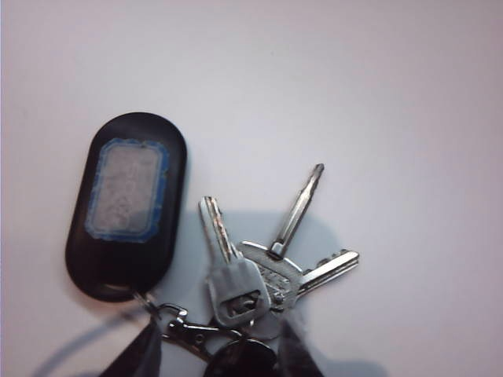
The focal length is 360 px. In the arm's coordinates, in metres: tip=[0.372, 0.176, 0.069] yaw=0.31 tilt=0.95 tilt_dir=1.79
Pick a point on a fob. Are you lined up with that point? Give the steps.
Fob: pixel (124, 223)
Where the gripper would land if lowered vertically: (218, 328)
Offset right in the image ≈ -0.034 m
Offset up in the image ≈ 0.031 m
Image right, in the arm's axes = (cos(yaw), sin(yaw)) = (cos(0.31), sin(0.31)) = (0.952, 0.305)
Image up, in the arm's axes = (-sin(yaw), cos(yaw)) = (-0.305, 0.952)
Move = offset right × image right + offset up × image up = -0.034 × (0.952, 0.305) + 0.031 × (-0.305, 0.952) = (-0.042, 0.019) m
New position = tip + move = (0.372, 0.176) + (-0.042, 0.019) = (0.330, 0.195) m
Length of the move = √((-0.042)² + 0.019²) = 0.046 m
Lined up (within 0.02 m)? 0.046 ≥ 0.02, so no
